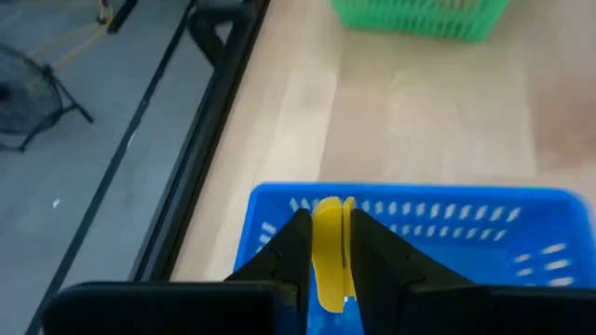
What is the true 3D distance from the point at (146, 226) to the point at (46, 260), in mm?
537
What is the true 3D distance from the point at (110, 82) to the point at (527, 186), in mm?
2241
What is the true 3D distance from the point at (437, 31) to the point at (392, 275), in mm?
247
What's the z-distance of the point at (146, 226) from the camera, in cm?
129.8
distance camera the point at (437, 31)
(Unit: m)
0.246
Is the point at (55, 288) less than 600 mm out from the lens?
no
